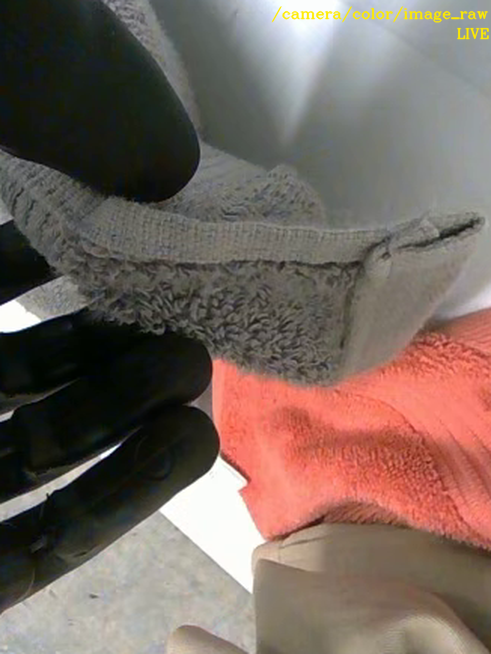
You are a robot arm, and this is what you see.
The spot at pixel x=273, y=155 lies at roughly 196 mm from the camera.
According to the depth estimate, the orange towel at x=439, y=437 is 213 mm from the camera.
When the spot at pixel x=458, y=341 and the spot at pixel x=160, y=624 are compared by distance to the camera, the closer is the spot at pixel x=458, y=341.
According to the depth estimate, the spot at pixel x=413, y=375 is 202 mm from the camera.
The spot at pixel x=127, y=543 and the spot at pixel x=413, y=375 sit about 469 mm from each other.
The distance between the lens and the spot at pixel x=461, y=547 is 196 mm.
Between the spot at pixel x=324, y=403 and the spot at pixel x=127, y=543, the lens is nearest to the spot at pixel x=324, y=403.
